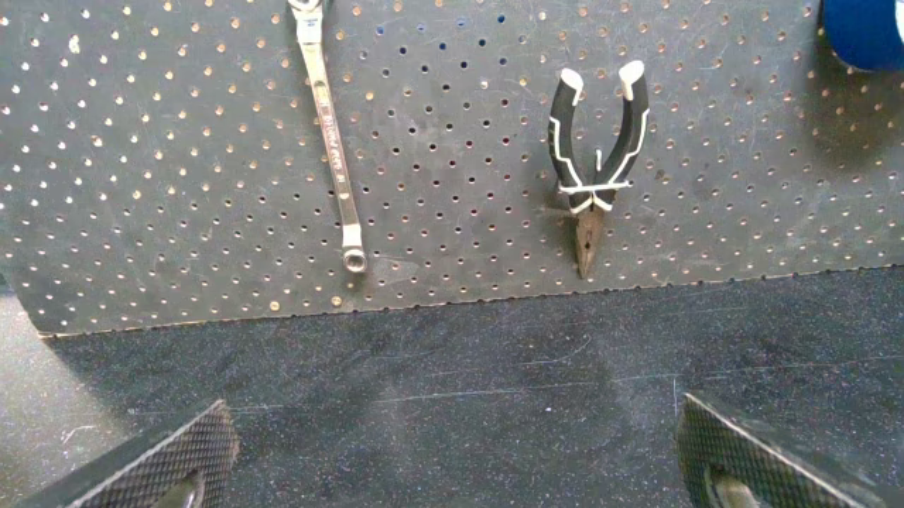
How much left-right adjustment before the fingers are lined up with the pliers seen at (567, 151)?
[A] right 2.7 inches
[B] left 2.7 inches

[A]

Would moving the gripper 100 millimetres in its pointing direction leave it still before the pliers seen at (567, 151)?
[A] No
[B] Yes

[B]

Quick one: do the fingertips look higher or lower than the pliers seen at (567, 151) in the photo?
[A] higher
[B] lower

[B]

